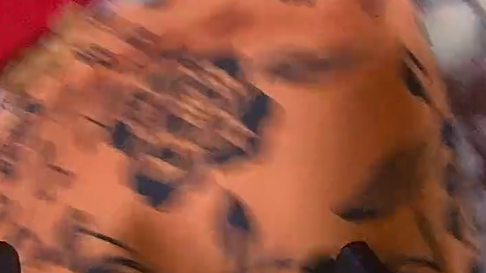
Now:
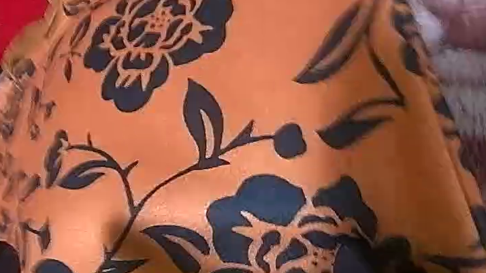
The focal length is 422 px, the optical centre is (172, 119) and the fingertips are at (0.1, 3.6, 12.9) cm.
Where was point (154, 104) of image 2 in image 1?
[186, 208]
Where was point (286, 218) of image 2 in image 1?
out of view
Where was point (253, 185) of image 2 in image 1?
out of view
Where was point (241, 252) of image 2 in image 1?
out of view
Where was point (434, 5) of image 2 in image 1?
[477, 140]
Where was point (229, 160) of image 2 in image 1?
out of view
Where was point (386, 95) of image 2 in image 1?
[426, 256]
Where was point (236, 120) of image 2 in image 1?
[269, 242]
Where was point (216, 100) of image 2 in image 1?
[250, 216]
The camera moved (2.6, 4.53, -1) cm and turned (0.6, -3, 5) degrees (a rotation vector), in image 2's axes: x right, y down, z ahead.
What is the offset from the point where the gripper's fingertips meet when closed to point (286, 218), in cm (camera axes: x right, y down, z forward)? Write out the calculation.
In image 1: out of view, so can't triangulate
Depth by eye ~ 12.6 cm
Right of the camera ~ 3.6 cm
Down from the camera ~ 3.1 cm
From the fingertips = (right, down, depth) - fingertips = (3.6, 3.1, 12.6) - (0.1, 3.6, 12.9) = (3.5, -0.5, -0.3) cm
Between the fingers? maybe
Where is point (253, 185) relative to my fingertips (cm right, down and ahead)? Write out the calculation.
In image 1: out of view, so can't triangulate
Depth by eye ~ 13.5 cm
Right of the camera = (x - centre x) * depth / focal length = (253 - 172) * 13.5 / 422 = 2.6 cm
Down from the camera = (y - centre y) * depth / focal length = (185 - 119) * 13.5 / 422 = 2.1 cm
From the fingertips = (right, down, depth) - fingertips = (2.6, 2.1, 13.5) - (0.1, 3.6, 12.9) = (2.5, -1.5, 0.6) cm
Between the fingers? maybe
